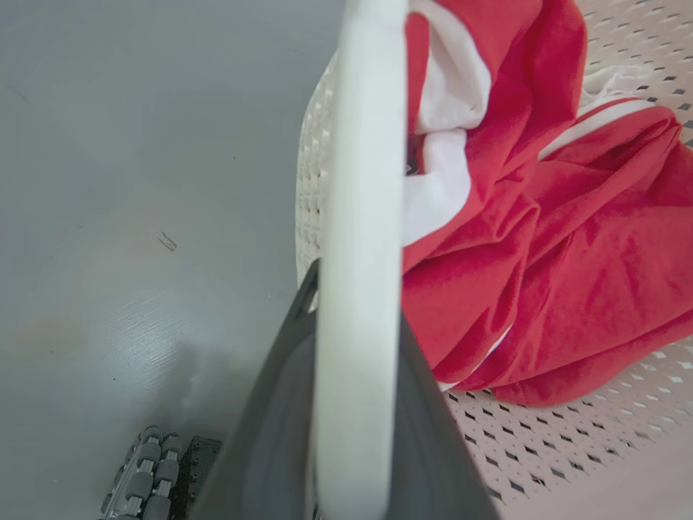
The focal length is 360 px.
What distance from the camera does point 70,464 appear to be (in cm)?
36.2

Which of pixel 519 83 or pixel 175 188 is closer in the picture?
pixel 519 83

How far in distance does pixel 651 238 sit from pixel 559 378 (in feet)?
0.307

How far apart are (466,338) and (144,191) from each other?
33.9 cm

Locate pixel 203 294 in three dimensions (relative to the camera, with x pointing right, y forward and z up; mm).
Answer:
(-155, 375, -37)

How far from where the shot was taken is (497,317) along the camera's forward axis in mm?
170

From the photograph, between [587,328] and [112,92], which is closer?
[587,328]

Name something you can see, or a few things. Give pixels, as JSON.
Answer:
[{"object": "white plastic side handle", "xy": [363, 167]}]

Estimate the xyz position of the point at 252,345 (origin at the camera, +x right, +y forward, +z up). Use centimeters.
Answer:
(-10.7, 39.5, -9.6)

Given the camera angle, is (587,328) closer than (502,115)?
No

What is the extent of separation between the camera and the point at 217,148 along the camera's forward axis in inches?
13.67

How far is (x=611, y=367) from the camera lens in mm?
204

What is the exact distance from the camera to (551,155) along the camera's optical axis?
0.203 m

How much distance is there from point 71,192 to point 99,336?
0.501 ft

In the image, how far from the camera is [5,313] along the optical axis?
0.327 meters

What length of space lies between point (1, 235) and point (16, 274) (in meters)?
0.041

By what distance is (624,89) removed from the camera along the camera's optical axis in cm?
21.3

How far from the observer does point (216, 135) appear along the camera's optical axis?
34.2cm
